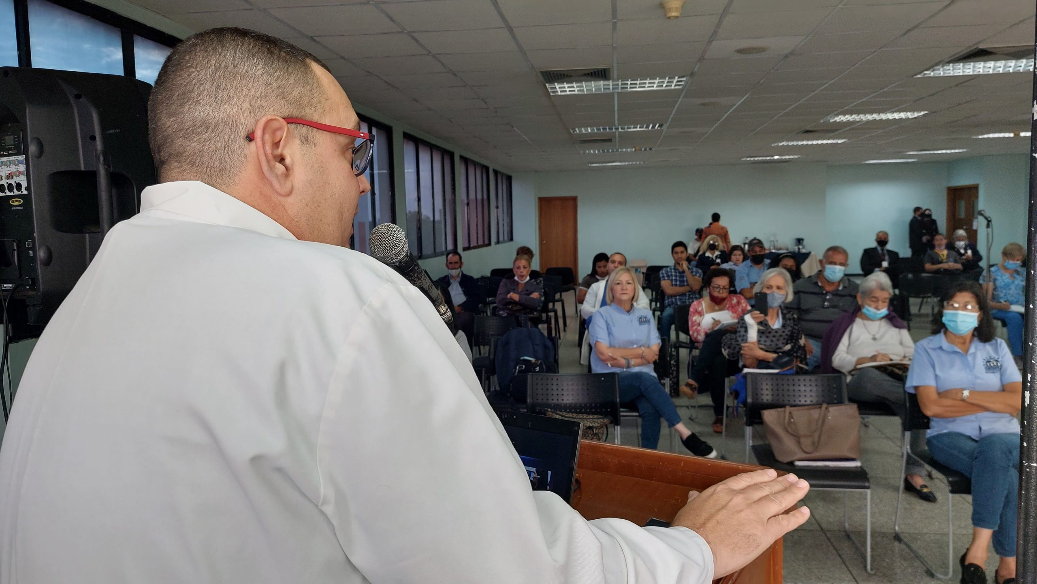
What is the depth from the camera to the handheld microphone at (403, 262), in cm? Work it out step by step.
Edges: (369, 245), (458, 329)
Real size parallel to the image plane: about 18.6 cm
Apparent size = sqrt((458 - 369)^2 + (329 - 245)^2) = 122 px
Focal length: about 660 px
Depth = focal length * real size / apparent size = 660 * 18.6 / 122 = 100.6 cm
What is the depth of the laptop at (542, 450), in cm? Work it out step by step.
Edges: (496, 409), (569, 503)
Real size parallel to the image plane: about 20.6 cm
Apparent size = sqrt((569 - 496)^2 + (503 - 409)^2) = 119 px
Depth = focal length * real size / apparent size = 660 * 20.6 / 119 = 114.3 cm
